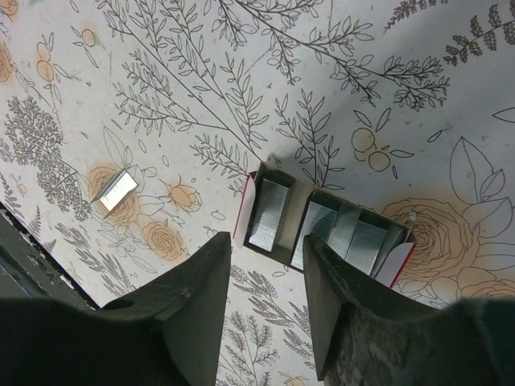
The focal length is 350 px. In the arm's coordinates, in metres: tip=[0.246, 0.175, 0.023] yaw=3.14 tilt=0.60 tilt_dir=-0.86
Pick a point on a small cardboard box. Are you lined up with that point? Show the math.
Small cardboard box: pixel (298, 195)
Spot straight below the gripper: (276, 227)
Gap right in the picture: about 0.009 m
Gap up in the picture: about 0.015 m
Picture right, in the arm's axes = (cos(yaw), sin(yaw)) = (cos(3.14), sin(3.14)) = (-1.000, 0.002)
Picture up, in the arm's axes = (-sin(yaw), cos(yaw)) = (-0.002, -1.000)
Move = gap right * picture right + gap up * picture up = 0.009 * (-1.000, 0.002) + 0.015 * (-0.002, -1.000) = (-0.009, -0.015) m
Target = tip + move = (0.246, 0.175) + (-0.009, -0.015) = (0.237, 0.160) m
Length of the move = sqrt((-0.009)^2 + (-0.015)^2) = 0.017 m
Lined up (within 0.02 m)? 0.017 < 0.02, so yes
